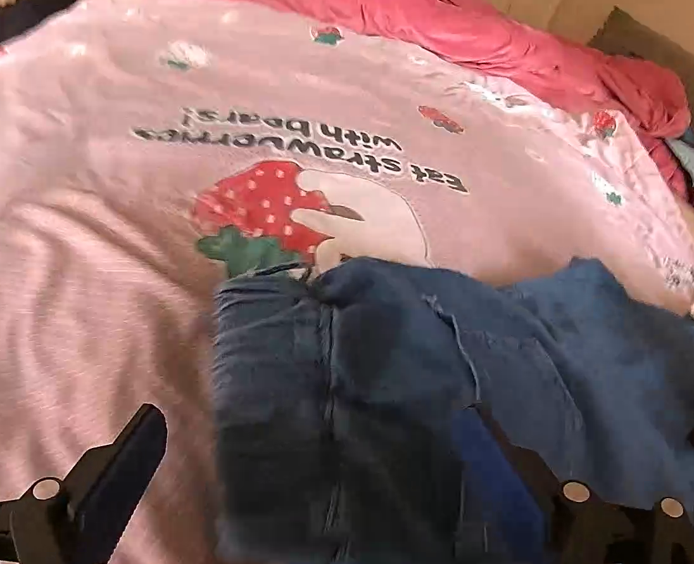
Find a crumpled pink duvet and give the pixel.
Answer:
column 436, row 23
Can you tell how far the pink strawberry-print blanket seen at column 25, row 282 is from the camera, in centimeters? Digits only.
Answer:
14
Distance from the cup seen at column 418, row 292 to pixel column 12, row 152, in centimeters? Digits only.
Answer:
Cup not found.
